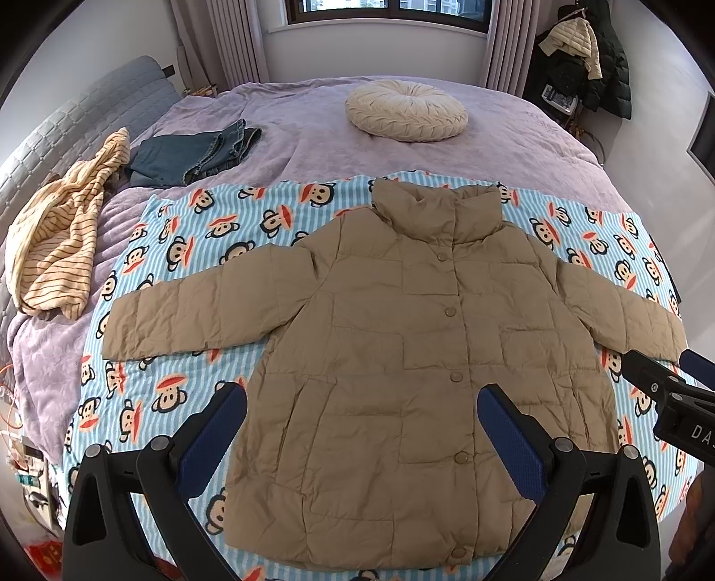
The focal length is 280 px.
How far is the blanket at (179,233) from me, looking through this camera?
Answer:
About 0.485 metres.
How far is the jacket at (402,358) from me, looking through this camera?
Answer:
About 0.347 metres.
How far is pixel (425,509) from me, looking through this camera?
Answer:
About 0.236 metres.
